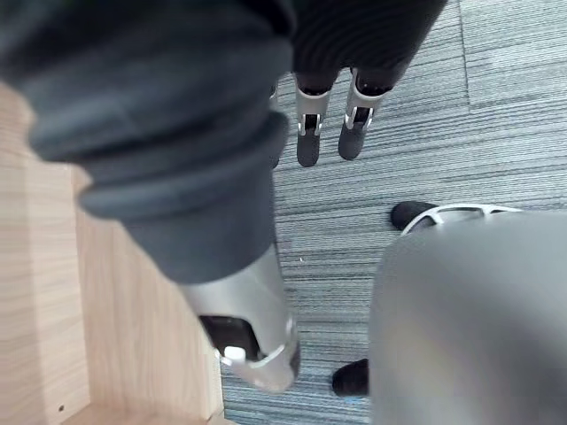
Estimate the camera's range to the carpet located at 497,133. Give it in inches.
19.0
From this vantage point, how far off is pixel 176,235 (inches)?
2.4
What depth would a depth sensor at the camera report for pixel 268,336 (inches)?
3.3
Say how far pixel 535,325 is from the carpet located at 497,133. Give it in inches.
20.3
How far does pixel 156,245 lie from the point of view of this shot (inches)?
2.5
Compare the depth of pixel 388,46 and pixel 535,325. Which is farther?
pixel 535,325
